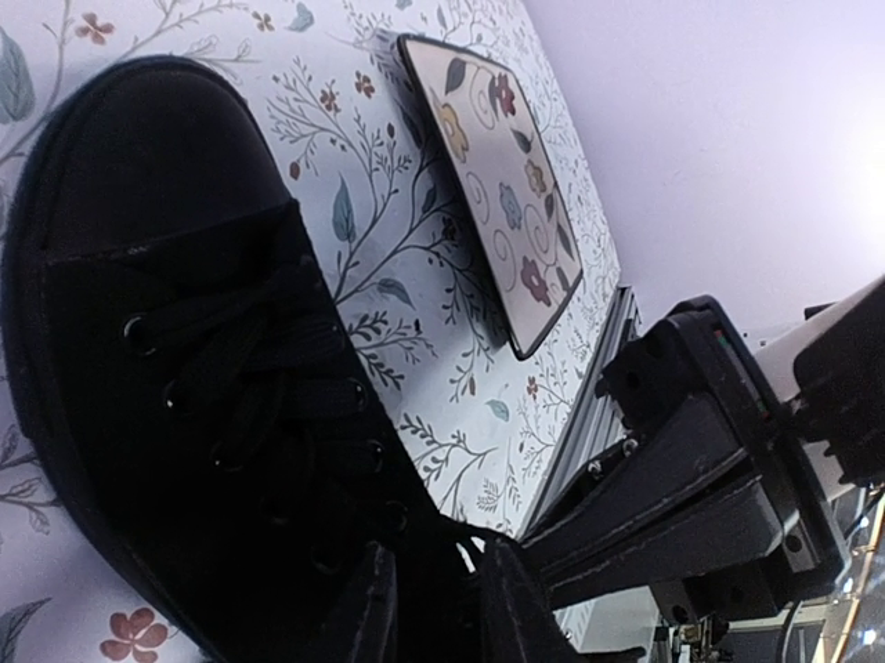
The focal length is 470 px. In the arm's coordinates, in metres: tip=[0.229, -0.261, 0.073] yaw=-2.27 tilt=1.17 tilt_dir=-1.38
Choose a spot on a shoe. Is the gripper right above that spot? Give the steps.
Shoe: at (208, 424)
Spot straight below the gripper: (254, 533)
Gap right in the image ≈ -0.039 m
Gap up in the image ≈ 0.027 m
Image right, in the arm's axes = (cos(yaw), sin(yaw)) = (cos(-2.27), sin(-2.27)) = (-0.644, -0.765)
Image up, in the arm's axes = (-sin(yaw), cos(yaw)) = (0.765, -0.644)
Move = gap right × image right + gap up × image up = -0.039 × (-0.644, -0.765) + 0.027 × (0.765, -0.644) = (0.046, 0.012) m
Goal = tip + move = (0.229, -0.261) + (0.046, 0.012) = (0.275, -0.249) m
Length of the move = √(0.046² + 0.012²) = 0.048 m
Lined up (within 0.02 m)? 0.048 ≥ 0.02, so no
